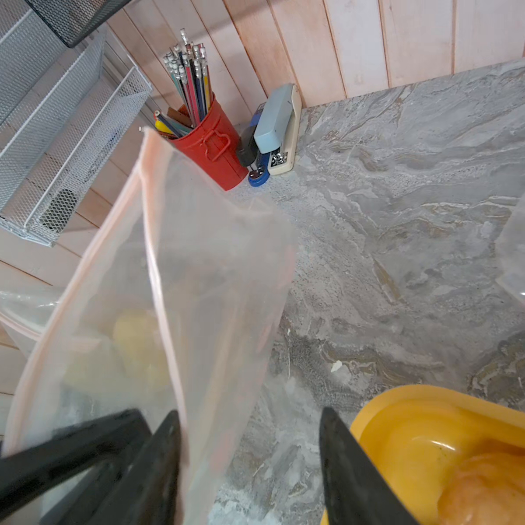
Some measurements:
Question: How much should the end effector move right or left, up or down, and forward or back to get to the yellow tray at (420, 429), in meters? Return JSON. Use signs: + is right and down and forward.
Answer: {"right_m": 0.126, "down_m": 0.119, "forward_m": 0.084}

